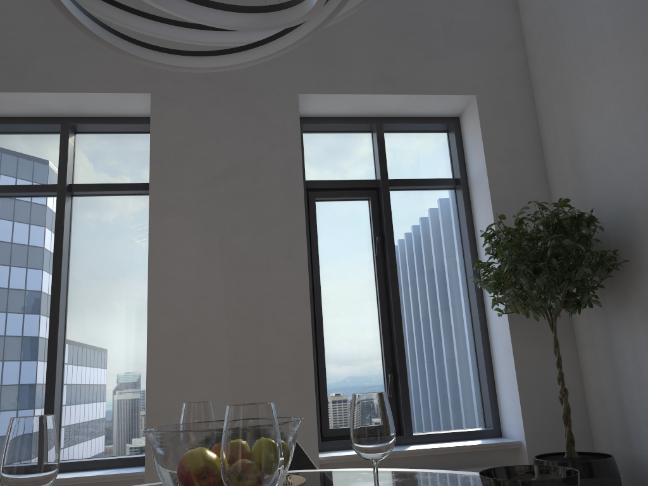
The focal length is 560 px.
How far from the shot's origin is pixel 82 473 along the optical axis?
3335 millimetres

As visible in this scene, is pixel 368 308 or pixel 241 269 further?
pixel 368 308

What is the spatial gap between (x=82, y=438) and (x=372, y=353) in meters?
2.00

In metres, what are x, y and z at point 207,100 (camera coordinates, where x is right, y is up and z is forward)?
(-0.79, 0.97, 3.83)

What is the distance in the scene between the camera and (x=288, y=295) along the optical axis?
11.7 feet

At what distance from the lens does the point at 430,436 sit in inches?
148

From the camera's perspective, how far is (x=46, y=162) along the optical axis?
406cm

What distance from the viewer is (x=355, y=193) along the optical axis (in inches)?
167

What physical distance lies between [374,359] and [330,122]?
70.6 inches

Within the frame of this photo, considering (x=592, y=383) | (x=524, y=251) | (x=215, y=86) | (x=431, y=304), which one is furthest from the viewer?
(x=431, y=304)

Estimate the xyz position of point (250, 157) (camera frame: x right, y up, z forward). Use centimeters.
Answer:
(-49, 57, 376)

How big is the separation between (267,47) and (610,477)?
8.99ft

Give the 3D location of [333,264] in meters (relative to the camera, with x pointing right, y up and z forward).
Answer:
(0.07, -0.16, 4.12)

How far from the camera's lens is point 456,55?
4161mm

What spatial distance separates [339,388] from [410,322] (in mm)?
703

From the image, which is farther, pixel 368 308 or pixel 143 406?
pixel 368 308

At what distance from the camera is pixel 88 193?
4015 mm

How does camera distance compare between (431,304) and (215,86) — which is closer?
(215,86)

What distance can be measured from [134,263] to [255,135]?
4.06ft

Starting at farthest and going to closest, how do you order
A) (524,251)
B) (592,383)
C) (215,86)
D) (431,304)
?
(431,304) → (215,86) → (592,383) → (524,251)

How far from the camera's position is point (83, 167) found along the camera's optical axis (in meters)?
4.08

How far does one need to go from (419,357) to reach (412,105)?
6.09ft

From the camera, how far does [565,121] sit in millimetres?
3756
